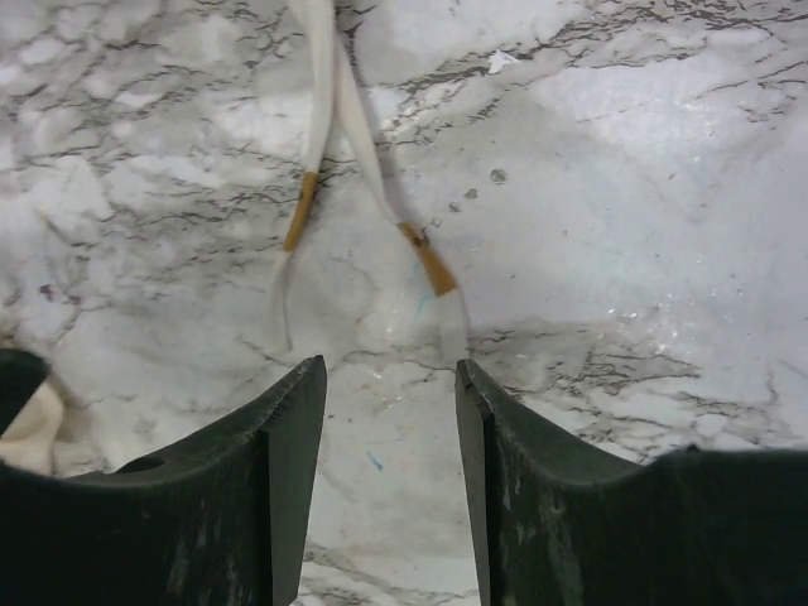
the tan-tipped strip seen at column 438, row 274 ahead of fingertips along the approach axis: 50 millimetres
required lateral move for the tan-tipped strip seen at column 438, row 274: right
